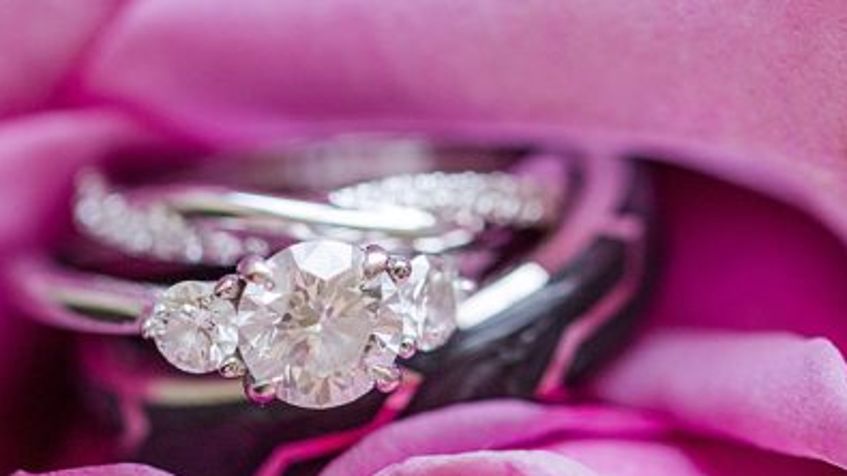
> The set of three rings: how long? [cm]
2.4 centimeters.
